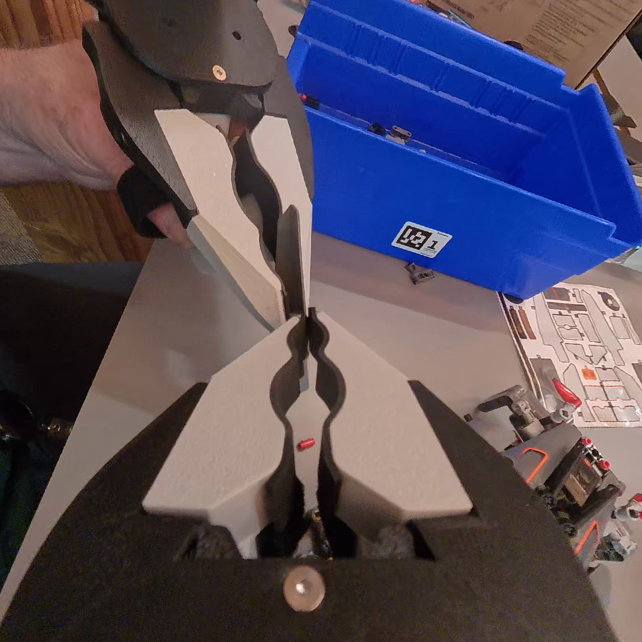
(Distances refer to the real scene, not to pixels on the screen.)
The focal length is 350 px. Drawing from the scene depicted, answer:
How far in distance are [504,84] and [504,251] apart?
200 mm

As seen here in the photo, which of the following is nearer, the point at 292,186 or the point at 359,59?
the point at 292,186

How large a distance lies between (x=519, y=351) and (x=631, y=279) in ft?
0.714

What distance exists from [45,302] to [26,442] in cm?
16.3

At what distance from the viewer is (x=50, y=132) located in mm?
167

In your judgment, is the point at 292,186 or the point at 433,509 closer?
the point at 433,509

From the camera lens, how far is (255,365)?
9.9 centimetres

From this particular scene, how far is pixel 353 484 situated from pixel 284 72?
192 mm

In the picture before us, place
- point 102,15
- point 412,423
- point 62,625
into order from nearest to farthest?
point 62,625
point 412,423
point 102,15

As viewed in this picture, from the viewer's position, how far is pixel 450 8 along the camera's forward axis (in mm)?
616

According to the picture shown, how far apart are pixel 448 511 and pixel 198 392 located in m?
0.064

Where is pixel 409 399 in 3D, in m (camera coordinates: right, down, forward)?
(0.023, 0.021, 0.089)

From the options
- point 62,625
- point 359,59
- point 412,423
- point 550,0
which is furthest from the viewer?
point 550,0

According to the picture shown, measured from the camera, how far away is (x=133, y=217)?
161 mm

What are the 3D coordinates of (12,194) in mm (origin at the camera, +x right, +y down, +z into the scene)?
(-433, -174, 484)

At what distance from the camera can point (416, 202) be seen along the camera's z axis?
267 mm

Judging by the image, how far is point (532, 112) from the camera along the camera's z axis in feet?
1.286

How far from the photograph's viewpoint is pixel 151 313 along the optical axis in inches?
9.27

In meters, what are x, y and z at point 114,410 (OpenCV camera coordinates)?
(-0.124, 0.055, 0.199)

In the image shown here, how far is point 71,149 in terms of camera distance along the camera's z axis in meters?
0.169

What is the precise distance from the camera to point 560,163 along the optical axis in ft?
1.210

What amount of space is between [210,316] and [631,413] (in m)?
0.371

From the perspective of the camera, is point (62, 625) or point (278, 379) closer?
point (62, 625)
